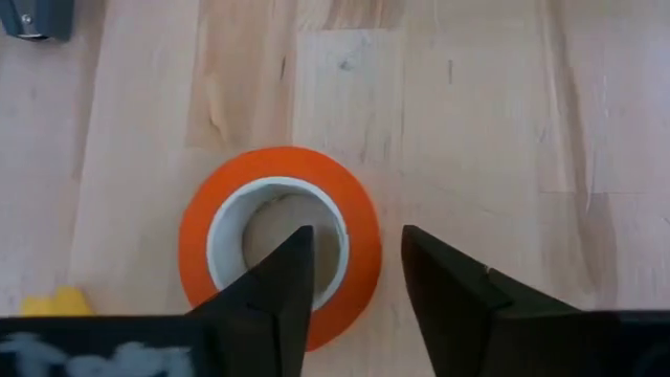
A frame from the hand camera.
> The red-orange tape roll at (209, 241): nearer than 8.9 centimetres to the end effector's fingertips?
yes
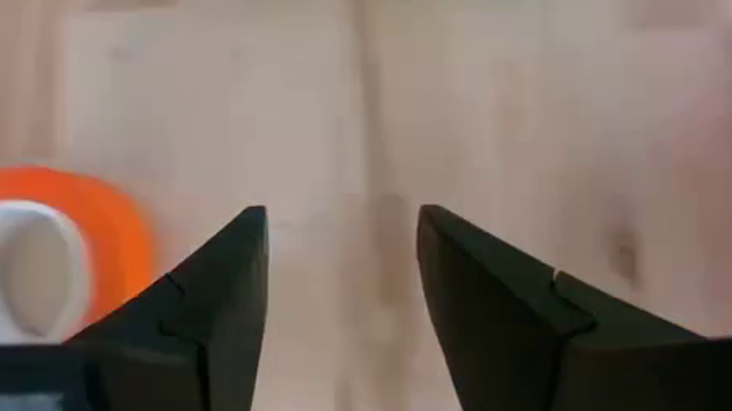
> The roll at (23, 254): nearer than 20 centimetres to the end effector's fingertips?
yes
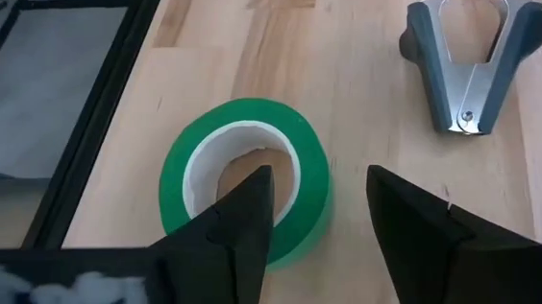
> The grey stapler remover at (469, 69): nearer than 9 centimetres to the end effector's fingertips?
yes
